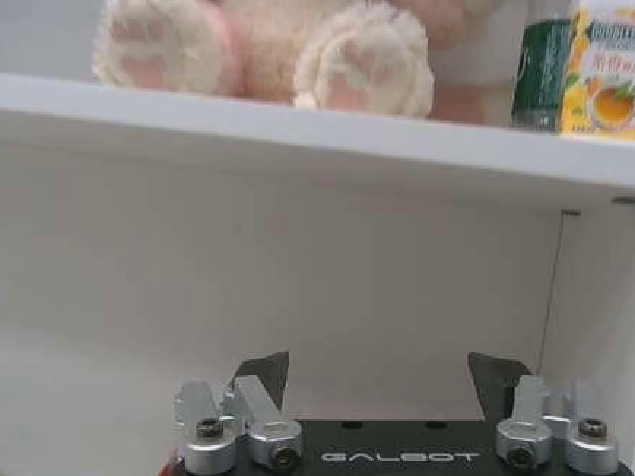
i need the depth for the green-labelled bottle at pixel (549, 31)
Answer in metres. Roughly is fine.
roughly 0.33 metres
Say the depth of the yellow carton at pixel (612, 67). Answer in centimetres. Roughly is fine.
roughly 26 centimetres
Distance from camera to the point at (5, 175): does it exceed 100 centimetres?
no
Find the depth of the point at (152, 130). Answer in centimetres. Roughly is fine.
roughly 30 centimetres
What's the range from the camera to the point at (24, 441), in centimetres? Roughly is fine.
roughly 57 centimetres
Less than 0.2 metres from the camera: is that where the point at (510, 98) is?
no
